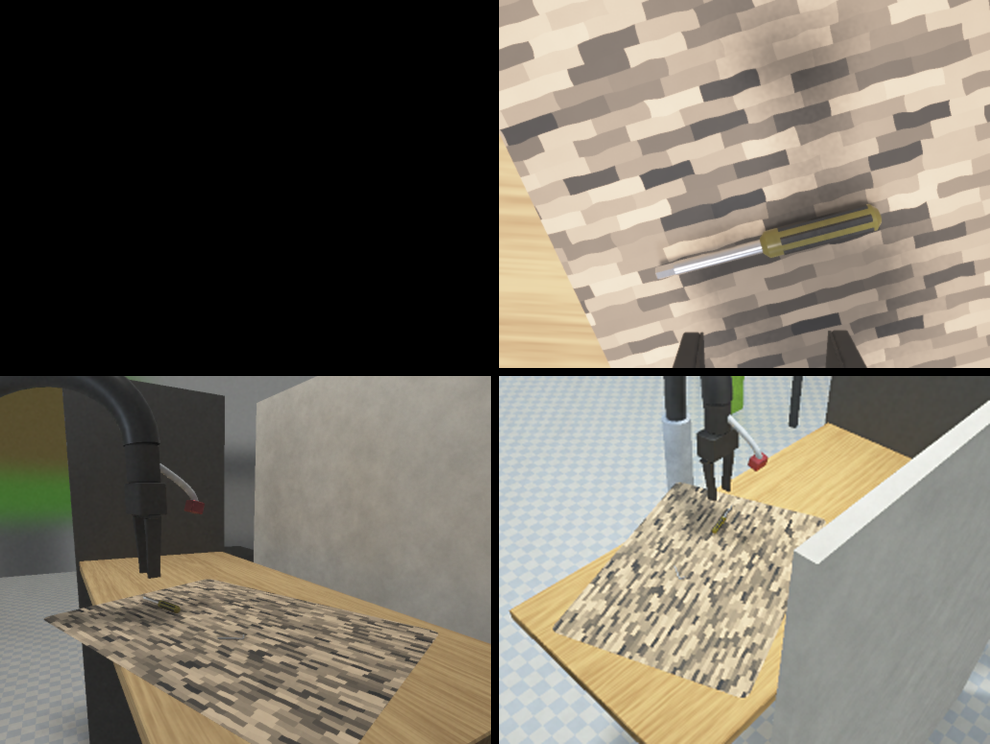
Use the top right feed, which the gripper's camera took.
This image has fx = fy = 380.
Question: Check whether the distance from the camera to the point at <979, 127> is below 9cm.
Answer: Nope.

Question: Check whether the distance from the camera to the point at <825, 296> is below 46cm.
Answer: Yep.

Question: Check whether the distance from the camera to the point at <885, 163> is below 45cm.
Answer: Yep.

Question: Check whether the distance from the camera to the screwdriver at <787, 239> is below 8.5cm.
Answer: Nope.

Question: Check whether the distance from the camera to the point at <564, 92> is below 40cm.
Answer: Yep.

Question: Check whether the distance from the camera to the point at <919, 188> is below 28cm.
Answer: Yep.

